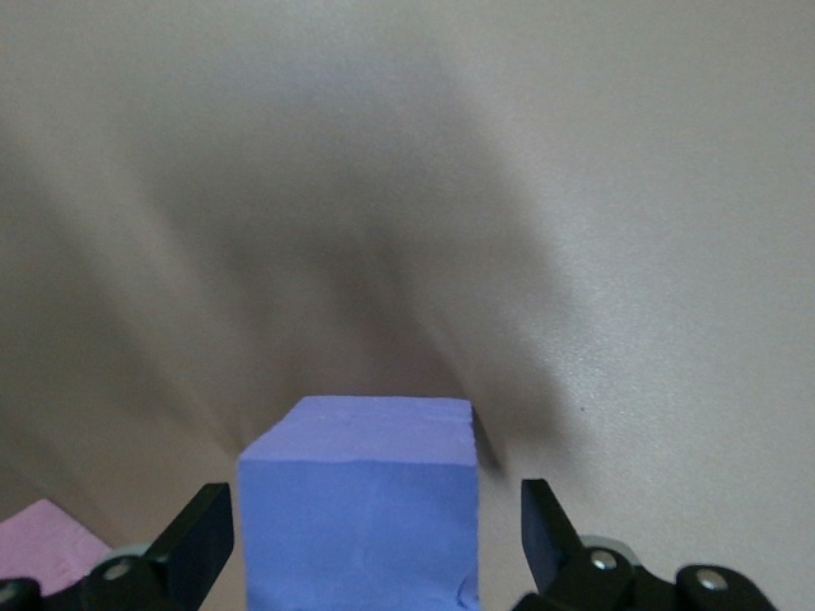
[request] How far is the purple block at (359, 503) laterally from where the fingertips are?
[reply] 0.2 centimeters to the left.
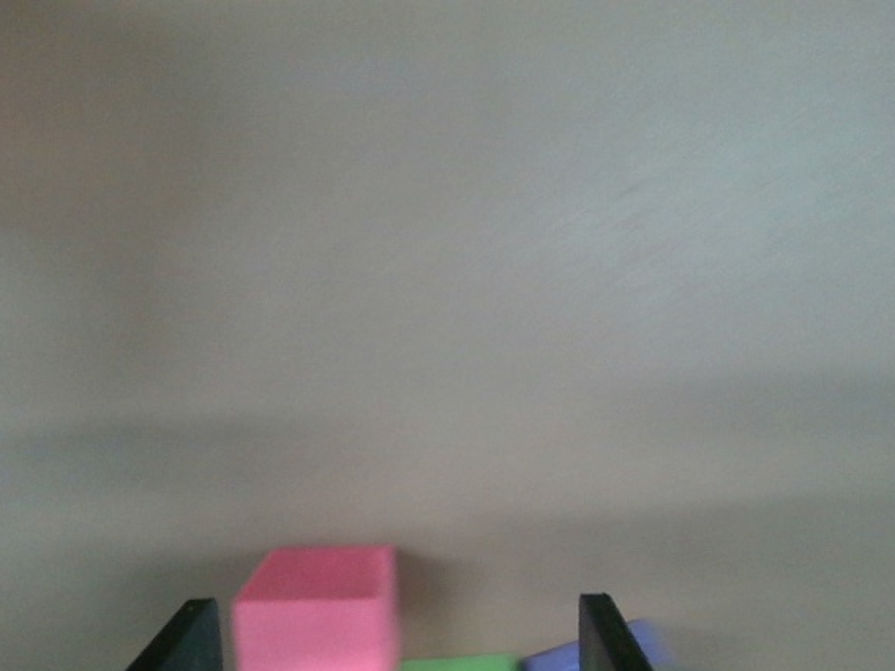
[request] How far is the red block at (316, 662) laterally from where the fingertips are?
[reply] 3.9 centimeters to the left.
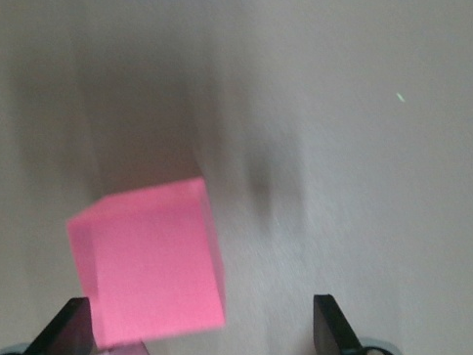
[request] How far is the red foam cube at (151, 265) laterally from where the fingertips are?
[reply] 2.2 centimeters to the left.
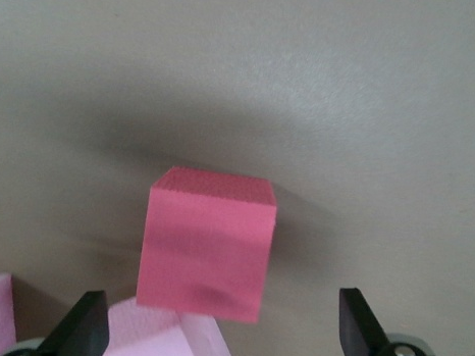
[request] How far is the deep pink-red foam cube at (211, 243) laterally from where the fingertips are?
[reply] 0.6 centimeters to the left.
